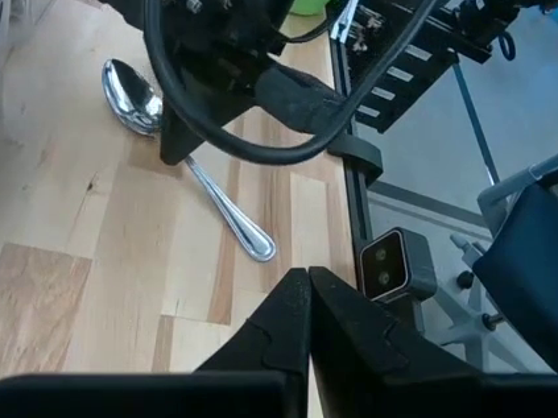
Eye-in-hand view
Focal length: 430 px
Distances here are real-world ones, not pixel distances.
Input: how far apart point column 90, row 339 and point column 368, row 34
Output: 56.0 cm
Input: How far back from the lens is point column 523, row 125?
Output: 258.2 cm
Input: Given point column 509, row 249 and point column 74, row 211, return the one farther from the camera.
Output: point column 509, row 249
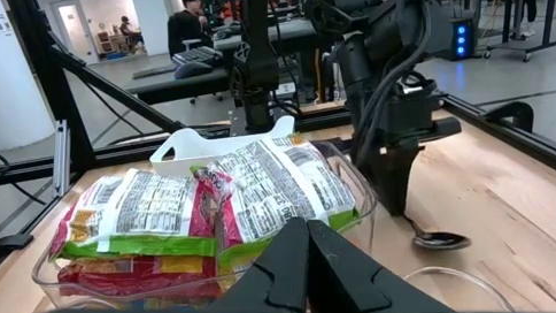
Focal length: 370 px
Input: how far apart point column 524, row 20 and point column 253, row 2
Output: 567.4 cm
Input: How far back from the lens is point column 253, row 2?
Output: 62.3 cm
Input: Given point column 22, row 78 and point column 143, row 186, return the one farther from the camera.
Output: point column 22, row 78
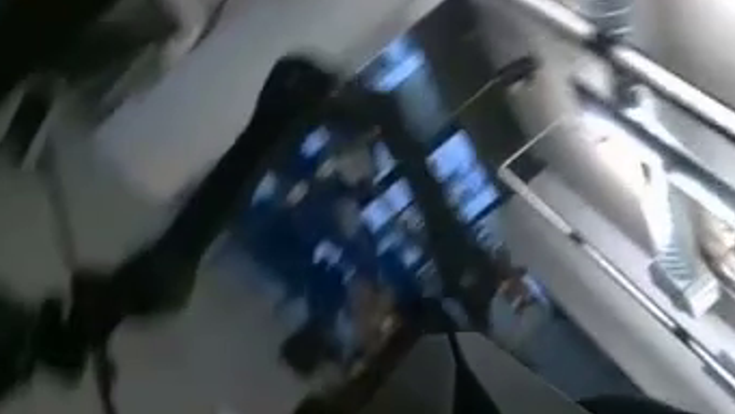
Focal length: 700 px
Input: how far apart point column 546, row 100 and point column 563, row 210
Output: 76.0 cm
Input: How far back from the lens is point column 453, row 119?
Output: 483.0 cm
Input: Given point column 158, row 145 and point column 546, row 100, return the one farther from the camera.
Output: point column 546, row 100
